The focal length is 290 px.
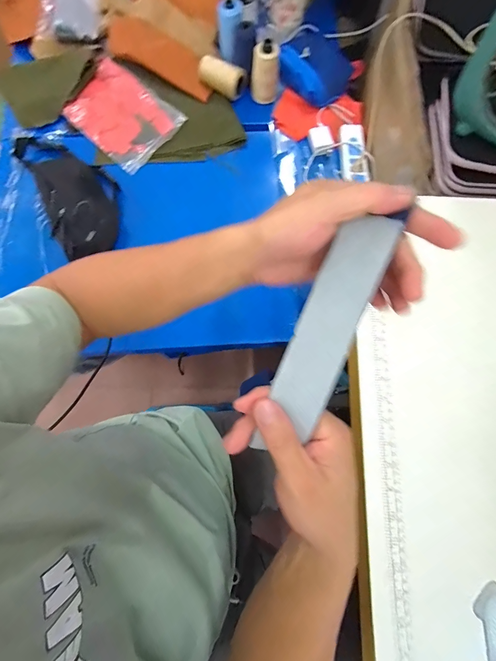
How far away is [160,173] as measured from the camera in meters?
0.73

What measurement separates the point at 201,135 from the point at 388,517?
0.85 m

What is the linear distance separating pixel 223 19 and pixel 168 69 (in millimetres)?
174

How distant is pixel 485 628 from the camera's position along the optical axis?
12.47 inches

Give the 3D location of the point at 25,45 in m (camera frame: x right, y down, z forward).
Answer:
(-0.574, -0.735, 0.759)

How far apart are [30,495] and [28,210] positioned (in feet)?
2.35

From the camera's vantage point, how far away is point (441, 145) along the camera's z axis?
0.50m

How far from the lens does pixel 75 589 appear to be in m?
0.19

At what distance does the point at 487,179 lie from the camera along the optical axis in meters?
0.47

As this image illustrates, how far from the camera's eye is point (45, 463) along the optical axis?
8.49 inches

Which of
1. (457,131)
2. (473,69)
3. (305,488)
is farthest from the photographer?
(457,131)

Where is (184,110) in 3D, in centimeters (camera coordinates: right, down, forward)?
(-16.0, -55.6, 74.5)

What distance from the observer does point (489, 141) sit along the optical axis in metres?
0.46

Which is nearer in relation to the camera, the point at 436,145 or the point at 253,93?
the point at 436,145

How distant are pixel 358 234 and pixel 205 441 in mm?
393

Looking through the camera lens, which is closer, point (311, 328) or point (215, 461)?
point (311, 328)

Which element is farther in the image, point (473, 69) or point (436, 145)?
point (436, 145)

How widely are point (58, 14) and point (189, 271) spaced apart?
0.98m

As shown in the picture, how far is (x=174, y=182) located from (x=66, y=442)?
67.5 centimetres

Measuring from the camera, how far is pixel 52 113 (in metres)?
0.77

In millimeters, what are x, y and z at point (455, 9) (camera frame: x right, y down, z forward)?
(542, -839, 770)

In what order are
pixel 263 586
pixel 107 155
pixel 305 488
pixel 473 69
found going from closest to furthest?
pixel 305 488 → pixel 263 586 → pixel 473 69 → pixel 107 155

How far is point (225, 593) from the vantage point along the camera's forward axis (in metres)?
0.36
